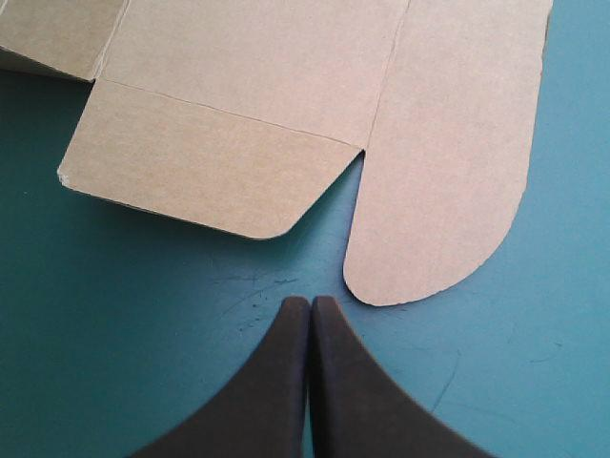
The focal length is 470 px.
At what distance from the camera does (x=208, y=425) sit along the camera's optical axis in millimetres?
66

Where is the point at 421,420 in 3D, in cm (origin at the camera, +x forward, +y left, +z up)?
(6.9, -1.7, -3.1)

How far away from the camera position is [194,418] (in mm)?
68

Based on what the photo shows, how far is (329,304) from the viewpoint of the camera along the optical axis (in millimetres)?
113

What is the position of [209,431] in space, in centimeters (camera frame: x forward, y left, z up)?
(6.4, 1.3, -3.0)

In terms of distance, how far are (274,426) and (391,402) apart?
20 millimetres

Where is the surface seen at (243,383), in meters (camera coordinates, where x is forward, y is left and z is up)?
(0.079, 0.010, -0.030)

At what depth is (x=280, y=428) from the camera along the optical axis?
65mm

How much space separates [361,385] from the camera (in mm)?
79

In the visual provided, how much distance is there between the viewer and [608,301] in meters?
0.238

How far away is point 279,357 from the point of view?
88 mm

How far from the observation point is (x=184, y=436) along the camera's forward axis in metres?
0.063

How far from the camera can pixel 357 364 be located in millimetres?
86
